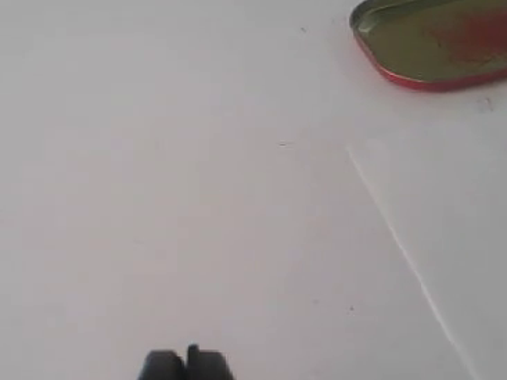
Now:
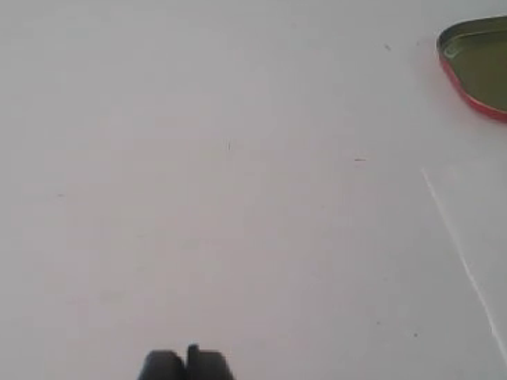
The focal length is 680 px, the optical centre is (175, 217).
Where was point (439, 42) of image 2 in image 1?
[353, 18]
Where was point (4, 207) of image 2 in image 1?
out of view
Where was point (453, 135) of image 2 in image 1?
[373, 109]
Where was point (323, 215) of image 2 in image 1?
[254, 203]
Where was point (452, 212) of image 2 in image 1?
[378, 185]
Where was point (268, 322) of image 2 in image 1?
[207, 317]
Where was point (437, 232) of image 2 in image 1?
[365, 206]
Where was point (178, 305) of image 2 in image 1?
[117, 312]
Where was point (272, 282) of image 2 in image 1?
[209, 276]
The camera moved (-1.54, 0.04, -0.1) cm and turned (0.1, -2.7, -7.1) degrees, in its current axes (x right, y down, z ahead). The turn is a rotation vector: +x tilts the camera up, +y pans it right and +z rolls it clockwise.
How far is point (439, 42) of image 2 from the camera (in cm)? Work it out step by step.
Same point in image 1: (353, 18)
Lens distortion: small
Corrected for the turn = (353, 18) rotated by (-0.1, 2.7, 7.1) degrees = (411, 42)
Parallax in x = 411 − 439 = -28 px
Pixels from centre = 411 − 175 = 236 px
Depth = (focal length × move right − pixels from centre × move ahead) ÷ parallax = (680 × (-1.54) − 236 × (-0.1)) ÷ (-28) = (-1047.2 − (-23.6)) ÷ (-28) = -1023.6 ÷ (-28) = 36.6 cm
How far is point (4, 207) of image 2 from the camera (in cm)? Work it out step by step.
Same point in image 1: out of view, so can't triangulate
Depth by eye ≈ 31.4 cm
